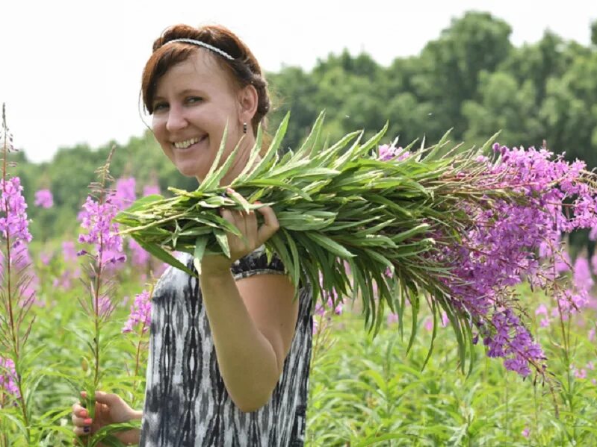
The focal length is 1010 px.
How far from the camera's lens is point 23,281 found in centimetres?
399

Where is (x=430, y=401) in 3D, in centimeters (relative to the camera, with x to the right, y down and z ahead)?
(74, 100, 569)

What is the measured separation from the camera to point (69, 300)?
9.22 metres

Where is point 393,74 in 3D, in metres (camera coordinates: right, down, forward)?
(5.83, -9.20, 62.38)

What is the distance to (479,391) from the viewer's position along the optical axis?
234 inches

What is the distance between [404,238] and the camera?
2864 millimetres

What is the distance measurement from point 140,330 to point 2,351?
60 cm

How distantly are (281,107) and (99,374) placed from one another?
1366 millimetres

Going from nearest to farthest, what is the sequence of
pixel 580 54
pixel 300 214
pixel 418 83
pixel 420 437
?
pixel 300 214
pixel 420 437
pixel 580 54
pixel 418 83

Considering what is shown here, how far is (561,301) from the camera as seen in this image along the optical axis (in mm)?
5904

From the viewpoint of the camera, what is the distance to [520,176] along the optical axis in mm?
3070

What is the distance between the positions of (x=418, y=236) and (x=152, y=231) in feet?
2.78

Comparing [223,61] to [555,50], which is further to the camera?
[555,50]

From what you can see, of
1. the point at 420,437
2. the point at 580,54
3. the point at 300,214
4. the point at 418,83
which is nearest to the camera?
the point at 300,214

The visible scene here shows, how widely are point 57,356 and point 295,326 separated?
4282 mm

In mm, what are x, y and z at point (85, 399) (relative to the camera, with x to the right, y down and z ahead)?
(-780, 646, 3673)

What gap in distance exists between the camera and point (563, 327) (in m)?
4.57

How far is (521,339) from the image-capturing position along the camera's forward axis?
10.5 ft

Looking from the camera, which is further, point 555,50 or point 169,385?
point 555,50

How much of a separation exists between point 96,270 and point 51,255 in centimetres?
709

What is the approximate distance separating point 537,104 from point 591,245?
468 inches

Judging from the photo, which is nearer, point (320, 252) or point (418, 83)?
point (320, 252)

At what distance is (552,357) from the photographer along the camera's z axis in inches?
260
